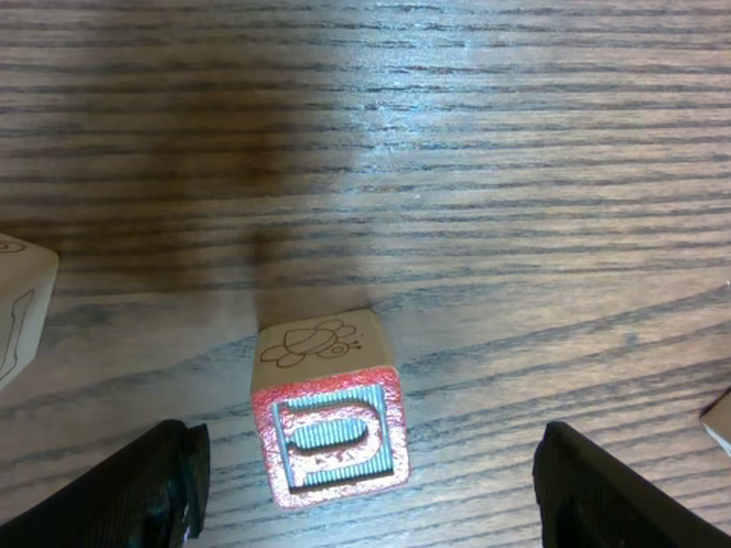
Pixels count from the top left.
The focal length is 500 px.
Question: How far is point column 58, row 268 from where the picture was taken? I need it in inches. Round it. Number only.
Answer: 4

Question: How far is the red cube seen at column 328, row 439 from where the picture was taken? I need it in inches. Round it. Number only.
Answer: 4

Question: How far is point column 689, row 247 from where the picture was taken? I need it in inches. Round it. Number only.
Answer: 5

